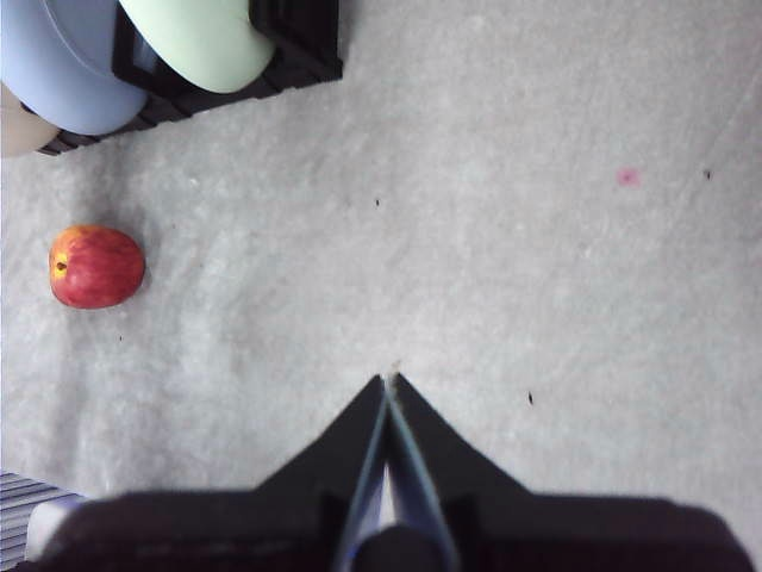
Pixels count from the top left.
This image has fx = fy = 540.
Operator: Does the apple at 97,262 lie on the left-hand or right-hand side of the gripper?
Robot: left
Operator: What's the forward offset of the apple at 97,262 from the fingertips along the tool axis?
Robot: 31.1 cm
